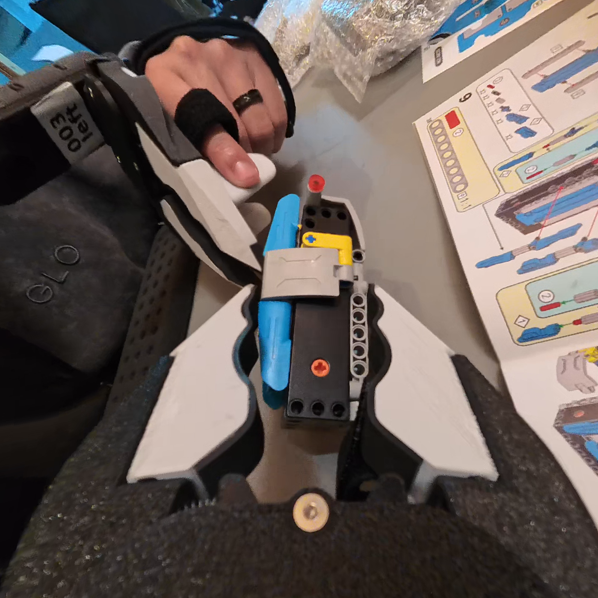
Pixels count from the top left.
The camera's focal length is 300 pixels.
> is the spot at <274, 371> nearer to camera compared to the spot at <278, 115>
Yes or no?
Yes
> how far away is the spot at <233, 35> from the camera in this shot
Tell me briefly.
20.9 centimeters, roughly.
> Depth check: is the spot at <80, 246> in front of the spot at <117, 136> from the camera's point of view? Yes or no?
No
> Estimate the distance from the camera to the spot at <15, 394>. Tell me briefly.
Estimated at 31.4 centimeters.
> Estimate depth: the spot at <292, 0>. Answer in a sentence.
It's about 36.6 centimeters away.
